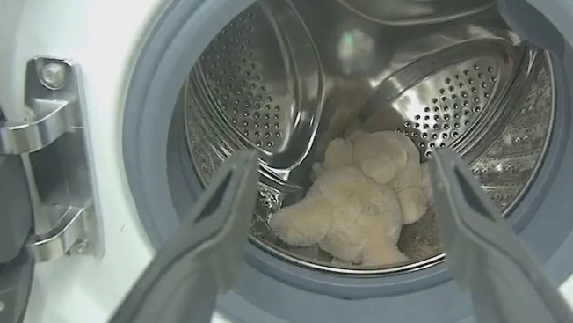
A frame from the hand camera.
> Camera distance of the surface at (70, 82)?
26.9 centimetres
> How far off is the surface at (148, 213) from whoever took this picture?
31.1 centimetres
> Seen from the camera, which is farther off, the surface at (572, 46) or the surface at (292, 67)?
the surface at (292, 67)
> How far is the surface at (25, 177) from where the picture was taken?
27.5 centimetres
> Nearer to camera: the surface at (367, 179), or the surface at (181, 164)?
the surface at (181, 164)
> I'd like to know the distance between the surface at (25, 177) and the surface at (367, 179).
39.0 centimetres
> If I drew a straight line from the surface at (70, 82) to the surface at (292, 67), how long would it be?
39.5 centimetres
